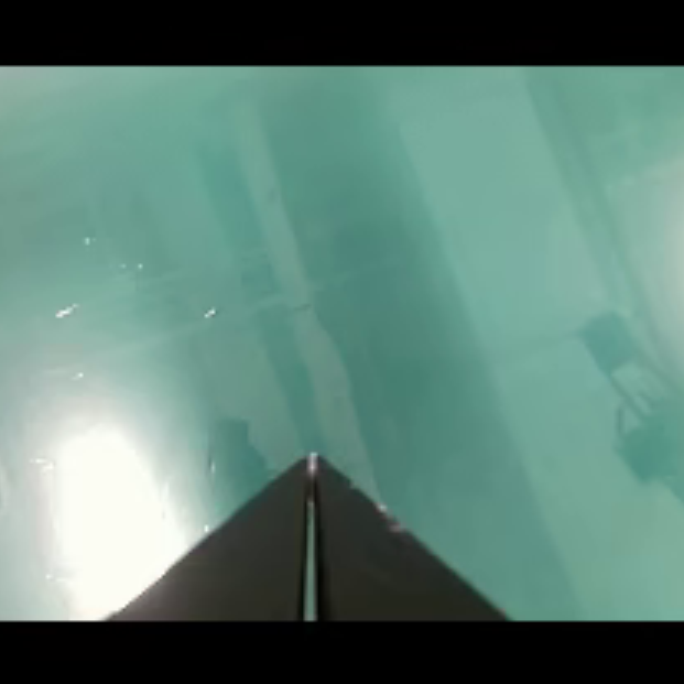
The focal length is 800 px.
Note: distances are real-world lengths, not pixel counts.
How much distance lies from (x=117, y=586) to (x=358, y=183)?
0.816 feet

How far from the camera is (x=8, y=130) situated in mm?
422

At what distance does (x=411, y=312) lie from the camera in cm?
43.5

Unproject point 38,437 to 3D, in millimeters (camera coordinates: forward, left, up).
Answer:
(400, 155, -49)

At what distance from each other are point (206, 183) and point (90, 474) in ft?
0.545

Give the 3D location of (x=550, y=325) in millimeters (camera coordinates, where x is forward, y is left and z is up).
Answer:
(444, -115, 9)

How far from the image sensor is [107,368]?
41.0cm

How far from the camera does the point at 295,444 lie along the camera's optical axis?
0.416m

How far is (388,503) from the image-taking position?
1.370 ft

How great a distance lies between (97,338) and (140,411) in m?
0.044

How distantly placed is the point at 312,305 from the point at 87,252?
122 mm

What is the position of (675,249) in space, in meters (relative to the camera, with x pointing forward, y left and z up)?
(0.460, -0.191, 0.053)

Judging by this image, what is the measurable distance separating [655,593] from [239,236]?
295 millimetres

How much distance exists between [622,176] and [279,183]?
19.8 cm

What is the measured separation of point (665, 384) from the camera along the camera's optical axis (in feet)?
1.464

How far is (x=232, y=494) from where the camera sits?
1.338ft

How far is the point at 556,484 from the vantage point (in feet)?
1.411

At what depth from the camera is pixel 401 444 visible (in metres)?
0.423
